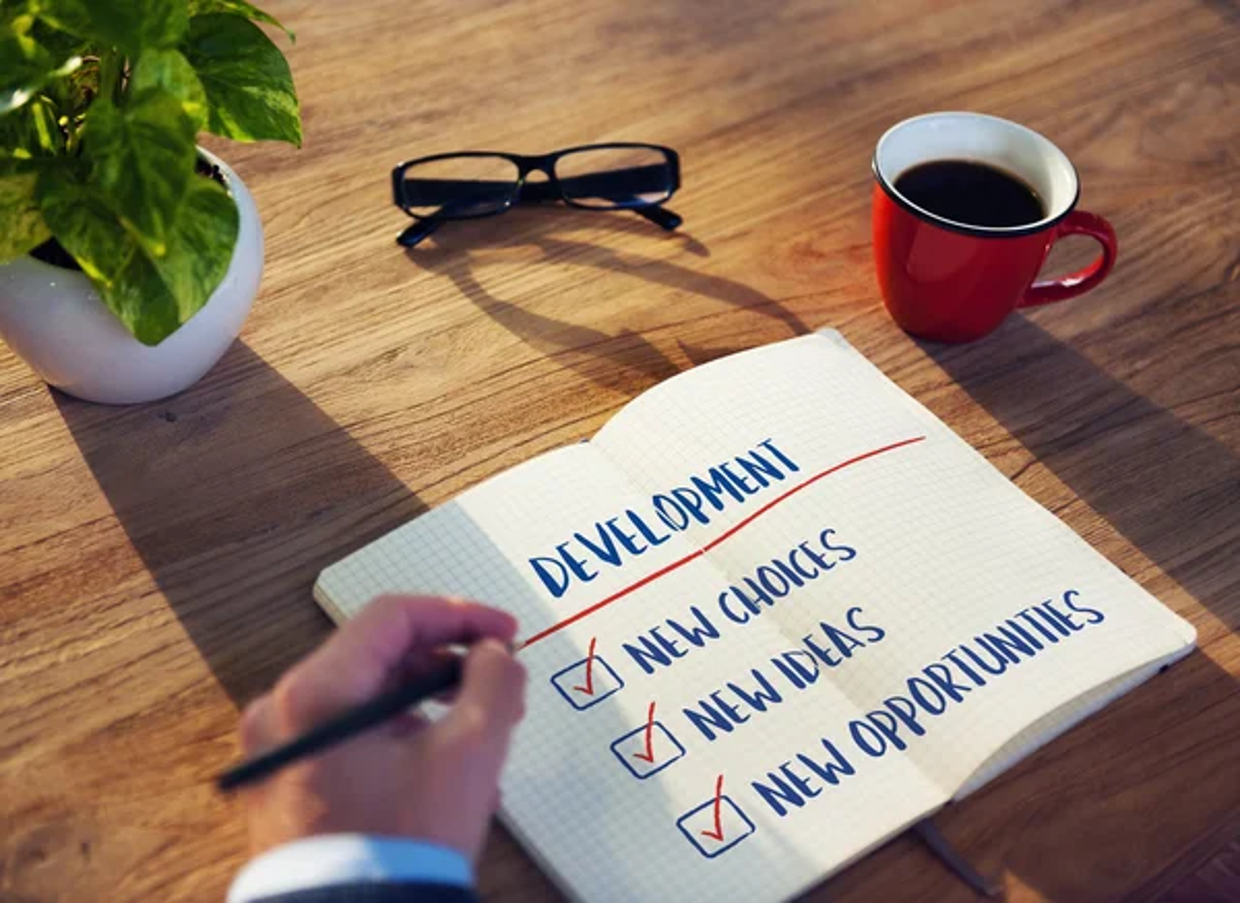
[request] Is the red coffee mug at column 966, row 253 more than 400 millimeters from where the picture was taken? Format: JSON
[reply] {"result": true}
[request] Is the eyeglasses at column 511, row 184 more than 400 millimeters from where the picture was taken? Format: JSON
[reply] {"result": true}
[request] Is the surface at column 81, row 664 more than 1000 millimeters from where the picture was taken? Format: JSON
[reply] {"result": false}
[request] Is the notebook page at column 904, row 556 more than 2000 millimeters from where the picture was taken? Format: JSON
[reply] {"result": false}
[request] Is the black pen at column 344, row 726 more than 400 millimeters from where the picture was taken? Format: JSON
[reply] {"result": true}
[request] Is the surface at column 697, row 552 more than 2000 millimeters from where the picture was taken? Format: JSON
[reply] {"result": false}
